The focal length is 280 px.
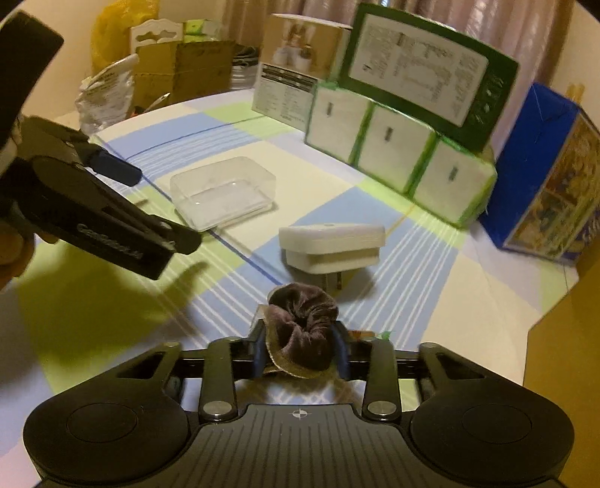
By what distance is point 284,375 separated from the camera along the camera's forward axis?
158 millimetres

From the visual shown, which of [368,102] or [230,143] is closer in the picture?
[368,102]

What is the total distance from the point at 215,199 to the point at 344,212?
129 millimetres

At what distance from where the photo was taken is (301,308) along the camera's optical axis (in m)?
0.147

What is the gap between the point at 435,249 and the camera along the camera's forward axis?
27.5 centimetres

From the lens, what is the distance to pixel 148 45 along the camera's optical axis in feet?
2.474

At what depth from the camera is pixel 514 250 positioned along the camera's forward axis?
0.310 m

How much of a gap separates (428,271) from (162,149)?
1.106 ft

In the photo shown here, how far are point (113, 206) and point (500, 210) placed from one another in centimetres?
40.8

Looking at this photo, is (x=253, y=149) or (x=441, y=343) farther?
(x=253, y=149)

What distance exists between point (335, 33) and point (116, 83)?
922 millimetres

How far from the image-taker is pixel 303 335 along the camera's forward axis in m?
0.128

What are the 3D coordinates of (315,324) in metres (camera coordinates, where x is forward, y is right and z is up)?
(0.137, 0.008, -0.032)

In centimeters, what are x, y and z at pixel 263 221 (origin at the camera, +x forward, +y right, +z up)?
(24.9, -3.2, 3.4)

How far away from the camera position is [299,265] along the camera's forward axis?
18.9cm

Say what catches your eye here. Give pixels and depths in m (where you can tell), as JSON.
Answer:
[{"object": "checked tabletop", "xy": [431, 270], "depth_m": 0.251}, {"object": "dark brown velvet scrunchie", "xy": [300, 330], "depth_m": 0.129}, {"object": "white plug-in night light", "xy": [332, 244], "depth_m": 0.169}, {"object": "small green-wrapped candy", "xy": [369, 333]}, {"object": "clear plastic box", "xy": [221, 192]}]

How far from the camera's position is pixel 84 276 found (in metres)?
0.167

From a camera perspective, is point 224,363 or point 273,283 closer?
point 224,363
